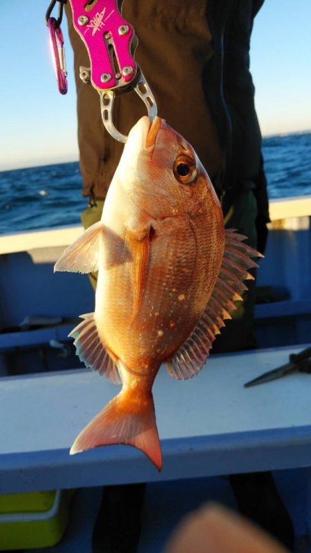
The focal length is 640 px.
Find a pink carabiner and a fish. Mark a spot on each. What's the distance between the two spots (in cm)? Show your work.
Pink carabiner: pixel (58, 54), depth ≈ 45.3 cm
Fish: pixel (154, 282), depth ≈ 41.4 cm
Gap across the image ≈ 17.6 cm
Depth gap = 45.3 − 41.4 = 3.9 cm
Distance = √(gap across the image² + depth gap²) = √(17.6² + 3.9²) = 18.0 cm
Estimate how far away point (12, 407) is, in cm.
62.3
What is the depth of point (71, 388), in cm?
65.1
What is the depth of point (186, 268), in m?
0.409
